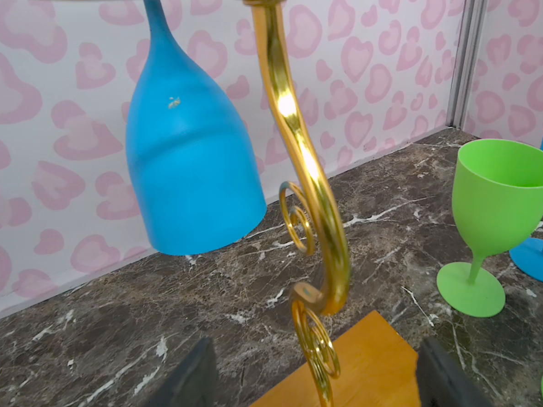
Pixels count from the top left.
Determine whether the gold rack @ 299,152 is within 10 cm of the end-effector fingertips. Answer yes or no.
Yes.

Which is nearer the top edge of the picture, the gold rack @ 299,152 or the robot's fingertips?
The gold rack @ 299,152.

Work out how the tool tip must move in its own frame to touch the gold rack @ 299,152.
0.3 cm to the left / 5.4 cm up / 2.2 cm forward.

